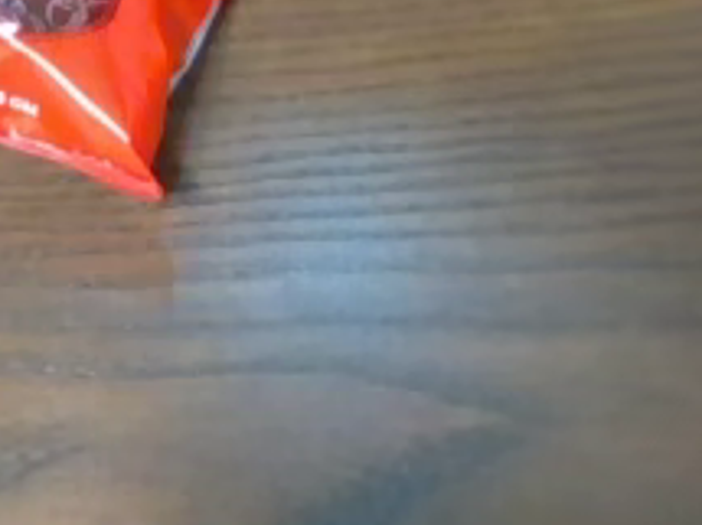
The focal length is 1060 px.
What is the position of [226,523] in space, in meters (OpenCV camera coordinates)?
(-0.022, 0.046, 0.184)

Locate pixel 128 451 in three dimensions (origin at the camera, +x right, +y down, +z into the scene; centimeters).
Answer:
(-4.1, 3.5, 19.1)

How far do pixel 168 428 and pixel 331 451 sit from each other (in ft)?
0.100

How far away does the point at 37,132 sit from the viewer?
200 millimetres

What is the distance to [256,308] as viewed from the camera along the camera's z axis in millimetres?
205

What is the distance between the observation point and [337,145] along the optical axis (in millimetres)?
222

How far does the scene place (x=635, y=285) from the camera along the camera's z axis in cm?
20.5

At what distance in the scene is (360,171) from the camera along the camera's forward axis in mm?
219

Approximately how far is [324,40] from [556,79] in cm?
4.9

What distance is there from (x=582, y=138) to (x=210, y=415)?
9.2 cm

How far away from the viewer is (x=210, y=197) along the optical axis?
0.217m

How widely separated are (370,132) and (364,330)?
4.5cm

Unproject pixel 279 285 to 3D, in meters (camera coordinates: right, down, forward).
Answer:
(-0.014, 0.005, 0.207)

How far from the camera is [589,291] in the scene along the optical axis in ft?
0.670

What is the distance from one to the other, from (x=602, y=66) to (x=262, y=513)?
11.5cm

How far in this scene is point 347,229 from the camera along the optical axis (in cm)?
21.2

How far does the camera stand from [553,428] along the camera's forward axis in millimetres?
191

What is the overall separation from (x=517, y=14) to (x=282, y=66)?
51mm
